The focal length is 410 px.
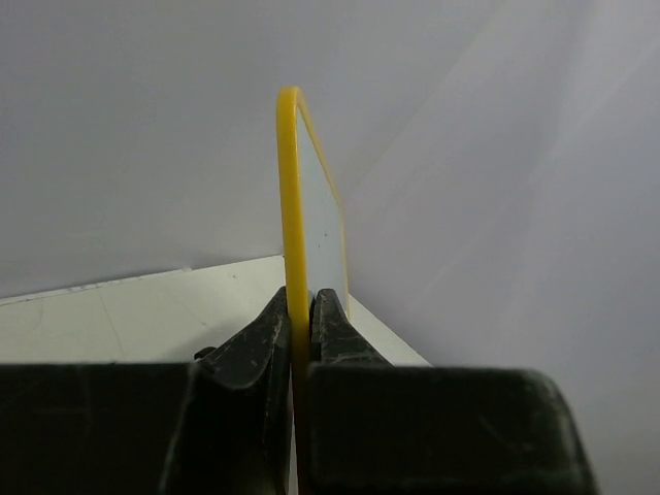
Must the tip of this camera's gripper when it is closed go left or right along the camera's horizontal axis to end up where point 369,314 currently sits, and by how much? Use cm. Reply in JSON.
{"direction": "right", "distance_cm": 9.2}

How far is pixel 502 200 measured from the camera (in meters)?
0.763

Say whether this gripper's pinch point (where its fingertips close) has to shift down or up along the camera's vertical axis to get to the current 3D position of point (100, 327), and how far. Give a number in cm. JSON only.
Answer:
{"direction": "down", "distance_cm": 3.7}

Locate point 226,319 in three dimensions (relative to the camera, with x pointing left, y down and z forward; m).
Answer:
(0.095, 0.067, 0.401)

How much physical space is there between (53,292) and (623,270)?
854mm

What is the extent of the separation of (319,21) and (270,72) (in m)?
0.061

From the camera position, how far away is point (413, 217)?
80.4cm

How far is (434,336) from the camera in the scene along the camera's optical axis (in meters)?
0.807

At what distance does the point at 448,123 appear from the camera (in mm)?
777

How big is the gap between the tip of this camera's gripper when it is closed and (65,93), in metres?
0.166

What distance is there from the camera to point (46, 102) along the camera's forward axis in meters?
0.197

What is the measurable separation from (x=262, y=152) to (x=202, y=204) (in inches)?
3.10

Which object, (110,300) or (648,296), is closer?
(110,300)

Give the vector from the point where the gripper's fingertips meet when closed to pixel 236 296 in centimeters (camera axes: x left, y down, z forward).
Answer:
(9.1, 3.4, 30.5)

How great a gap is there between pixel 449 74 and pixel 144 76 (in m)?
0.677

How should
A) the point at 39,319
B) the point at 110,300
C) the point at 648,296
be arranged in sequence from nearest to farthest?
the point at 39,319 < the point at 110,300 < the point at 648,296

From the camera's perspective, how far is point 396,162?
2.641 feet

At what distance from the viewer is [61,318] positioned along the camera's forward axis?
0.870 ft

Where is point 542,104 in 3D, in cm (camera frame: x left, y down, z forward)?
(-40.4, -26.9, 73.5)

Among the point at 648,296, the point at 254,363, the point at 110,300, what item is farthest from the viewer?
the point at 648,296

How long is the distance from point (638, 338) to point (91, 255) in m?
0.870

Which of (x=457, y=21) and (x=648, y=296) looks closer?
(x=457, y=21)

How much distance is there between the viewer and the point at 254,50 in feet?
0.955

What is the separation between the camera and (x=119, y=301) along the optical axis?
0.317 metres

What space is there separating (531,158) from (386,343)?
438 millimetres

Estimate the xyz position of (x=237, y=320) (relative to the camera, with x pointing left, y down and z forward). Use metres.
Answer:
(0.086, 0.070, 0.413)

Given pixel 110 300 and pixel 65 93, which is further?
pixel 110 300
